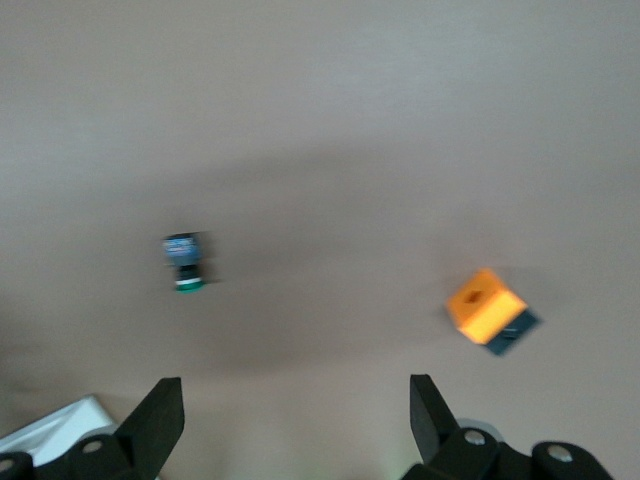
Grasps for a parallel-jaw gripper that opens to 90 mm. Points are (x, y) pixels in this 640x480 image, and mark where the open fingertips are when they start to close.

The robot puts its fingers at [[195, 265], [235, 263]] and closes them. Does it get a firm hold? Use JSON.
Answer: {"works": false, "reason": "finger_hits_object"}

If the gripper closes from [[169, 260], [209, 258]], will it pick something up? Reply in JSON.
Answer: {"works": true}

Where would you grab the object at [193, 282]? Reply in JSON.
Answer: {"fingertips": [[167, 259], [210, 259]]}

